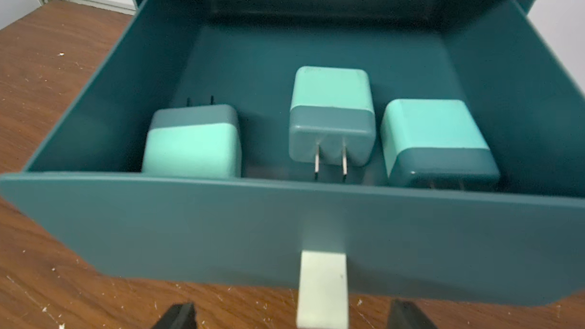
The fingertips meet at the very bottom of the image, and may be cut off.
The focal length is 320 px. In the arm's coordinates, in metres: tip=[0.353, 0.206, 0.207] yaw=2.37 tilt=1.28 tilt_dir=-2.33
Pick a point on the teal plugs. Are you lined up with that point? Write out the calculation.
Teal plugs: pixel (332, 113)
Going straight down, the gripper lands at: (290, 327)
Gap right in the image ≈ 0.022 m
Gap up in the image ≈ 0.087 m
Image right, in the arm's axes = (cos(yaw), sin(yaw)) = (cos(2.37), sin(2.37)) = (-0.717, 0.697)
Image up, in the arm's axes = (-sin(yaw), cos(yaw)) = (-0.697, -0.717)
Move = gap right × image right + gap up × image up = 0.022 × (-0.717, 0.697) + 0.087 × (-0.697, -0.717) = (-0.076, -0.047) m
Goal = tip + move = (0.353, 0.206) + (-0.076, -0.047) = (0.277, 0.159) m
Distance to move = √((-0.076)² + (-0.047)²) = 0.089 m
Lined up (within 0.02 m)? 0.089 ≥ 0.02, so no
